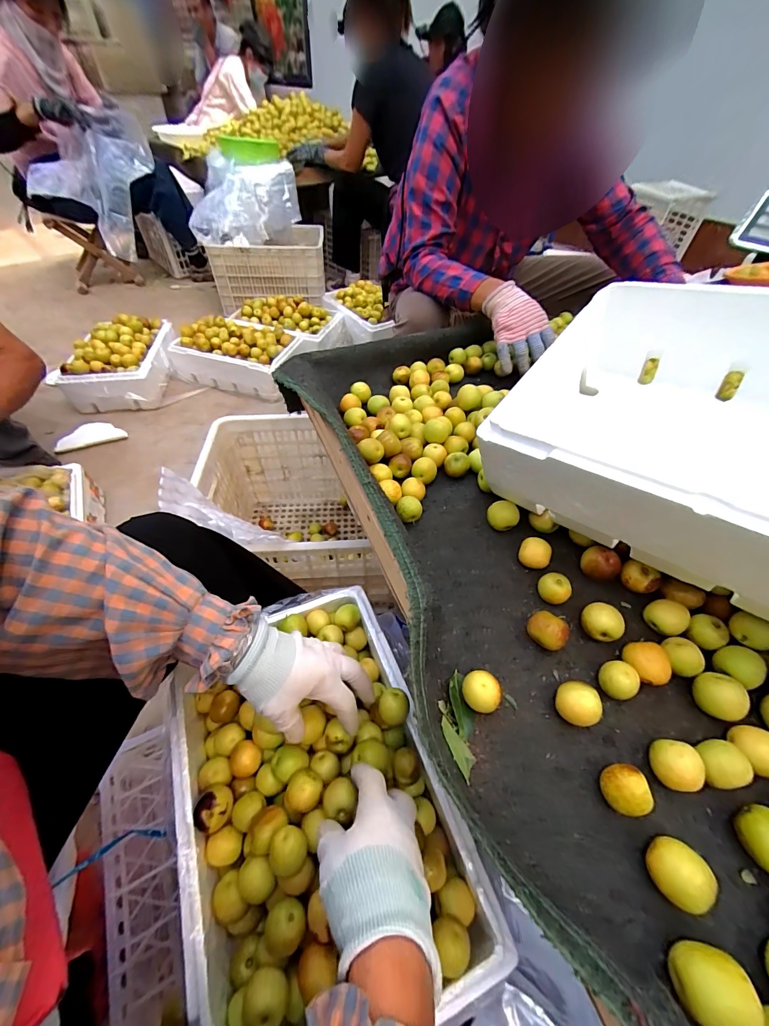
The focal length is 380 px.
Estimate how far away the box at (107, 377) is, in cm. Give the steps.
Opposite edges: (47, 377), (170, 376)
True span: about 42.2 cm
Apparent span = sqrt((170 - 47)^2 + (377 - 376)^2) = 123 px
Distance from the camera = focal length * true span / apparent span = 380 * 42.2 / 123 = 130.4 cm
